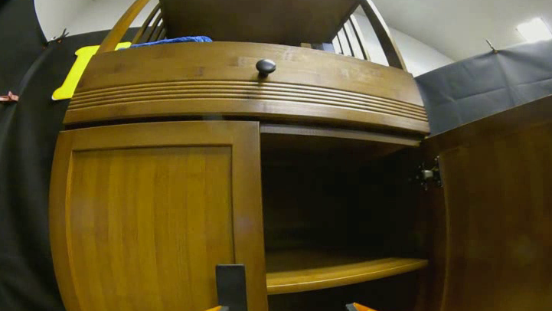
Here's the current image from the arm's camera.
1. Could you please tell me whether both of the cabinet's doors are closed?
No, the door on the right is open.
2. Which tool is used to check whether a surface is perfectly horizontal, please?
A spirit level
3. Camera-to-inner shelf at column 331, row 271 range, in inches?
Approximately 12.6 inches.
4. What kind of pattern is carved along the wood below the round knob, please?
Horizontal parallel grooves
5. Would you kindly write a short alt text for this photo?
A wide-angle view of a brown wooden cabinet with one door open, set against black drapes.
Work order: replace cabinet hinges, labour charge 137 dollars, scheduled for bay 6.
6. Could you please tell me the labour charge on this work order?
137 dollars
